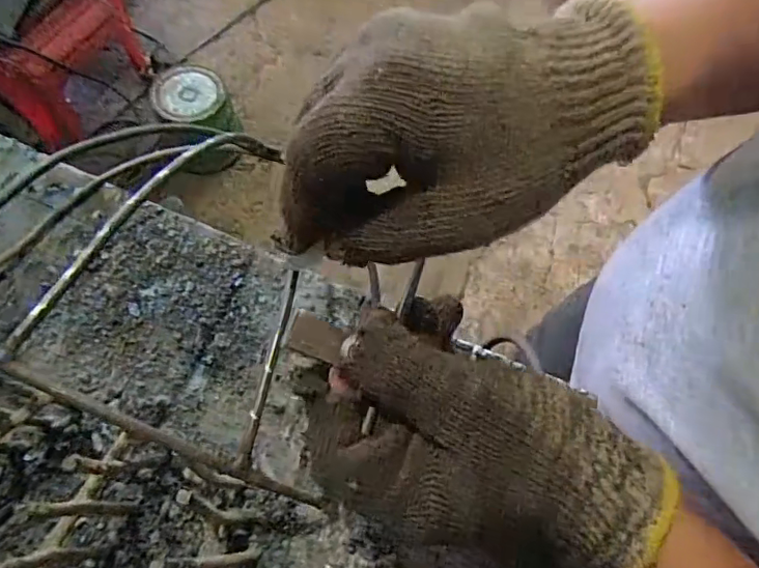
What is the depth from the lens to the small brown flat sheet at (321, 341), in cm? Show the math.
Edge pixels: (289, 329), (341, 348)
Actual size across the view ≈ 2.4 cm
Size in the image = √((341 - 289)² + (348 - 329)²) = 55 px
Focal length ≈ 580 px
Depth = focal length × actual size / size in the image = 580 × 2.4 / 55 = 25.3 cm
